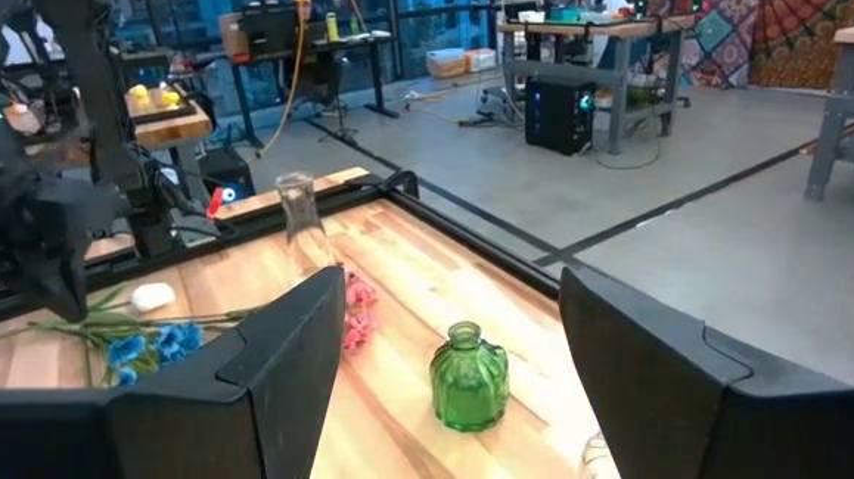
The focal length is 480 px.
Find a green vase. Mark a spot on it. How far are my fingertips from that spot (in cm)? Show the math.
Where the fingertips would meet: pixel (466, 290), depth ≈ 10.9 cm
Green vase: pixel (469, 380), depth ≈ 37.2 cm
Ahead = object depth - fingertip depth = 37.2 - 10.9 = 26.3 cm
Right of the fingertips ≈ 2.9 cm
Down from the fingertips ≈ 11.5 cm
Total distance = √(ahead² + right² + down²) = √(26.3² + 2.9² + 11.5²) = 28.9 cm
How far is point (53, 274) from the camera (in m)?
0.416
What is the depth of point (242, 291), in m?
0.597
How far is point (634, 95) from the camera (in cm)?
335.7
